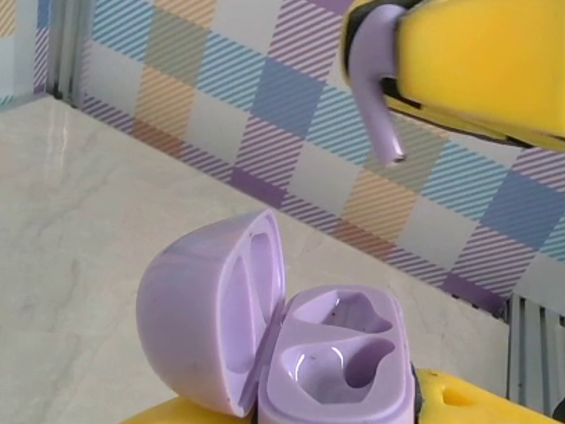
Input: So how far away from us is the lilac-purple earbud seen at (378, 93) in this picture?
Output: 11.1 centimetres.
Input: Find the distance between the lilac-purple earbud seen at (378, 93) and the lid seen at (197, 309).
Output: Approximately 6.6 centimetres.
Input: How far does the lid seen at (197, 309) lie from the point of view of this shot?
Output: I'd say 6.5 centimetres.
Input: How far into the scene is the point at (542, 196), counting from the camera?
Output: Looks like 66.6 centimetres.
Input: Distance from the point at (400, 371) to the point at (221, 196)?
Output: It's about 66.3 centimetres.
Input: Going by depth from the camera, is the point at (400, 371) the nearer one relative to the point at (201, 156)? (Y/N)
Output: Y
